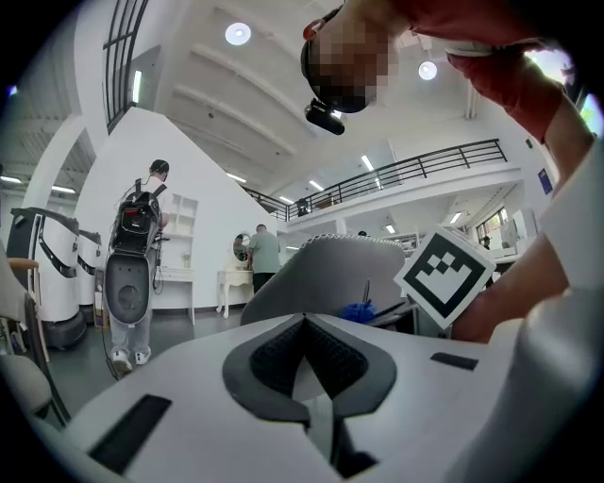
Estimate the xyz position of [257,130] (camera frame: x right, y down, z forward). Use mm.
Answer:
(-1570, -3873, 4057)

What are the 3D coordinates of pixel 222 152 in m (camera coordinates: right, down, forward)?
(-3.235, -3.639, 4.731)

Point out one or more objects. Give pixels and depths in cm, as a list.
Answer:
- cloth (359, 310): 19.8 cm

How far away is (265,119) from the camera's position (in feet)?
12.606

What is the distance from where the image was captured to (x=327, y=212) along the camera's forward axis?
4452 millimetres

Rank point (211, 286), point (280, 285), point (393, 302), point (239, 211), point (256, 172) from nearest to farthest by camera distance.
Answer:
point (280, 285), point (393, 302), point (211, 286), point (239, 211), point (256, 172)

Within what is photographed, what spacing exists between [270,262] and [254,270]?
0.283 metres

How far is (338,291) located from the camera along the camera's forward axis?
0.232 metres

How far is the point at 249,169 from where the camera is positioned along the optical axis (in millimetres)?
5893

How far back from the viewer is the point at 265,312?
23.2 cm

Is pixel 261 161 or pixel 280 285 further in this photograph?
pixel 261 161

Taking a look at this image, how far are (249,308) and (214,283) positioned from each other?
2435 millimetres

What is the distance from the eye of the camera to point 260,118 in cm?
378.7

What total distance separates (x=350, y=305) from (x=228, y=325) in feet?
6.554

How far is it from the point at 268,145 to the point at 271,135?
0.505 meters

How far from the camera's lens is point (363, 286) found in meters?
0.255

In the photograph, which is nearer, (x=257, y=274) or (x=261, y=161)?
(x=257, y=274)

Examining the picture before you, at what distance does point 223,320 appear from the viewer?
5.783ft
